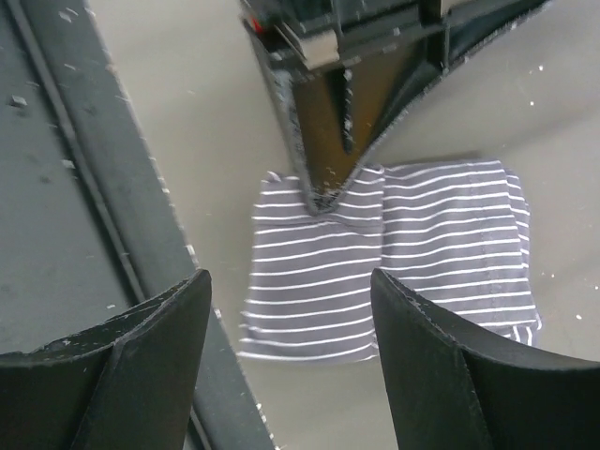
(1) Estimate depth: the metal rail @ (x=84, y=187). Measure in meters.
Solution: 0.193
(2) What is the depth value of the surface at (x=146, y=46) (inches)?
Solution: 7.6
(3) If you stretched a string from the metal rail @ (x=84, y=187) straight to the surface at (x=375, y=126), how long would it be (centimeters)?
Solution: 15.2
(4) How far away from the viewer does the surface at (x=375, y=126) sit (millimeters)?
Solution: 153
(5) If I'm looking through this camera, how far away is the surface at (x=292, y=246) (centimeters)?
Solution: 20.3
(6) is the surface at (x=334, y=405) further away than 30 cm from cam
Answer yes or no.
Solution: No.
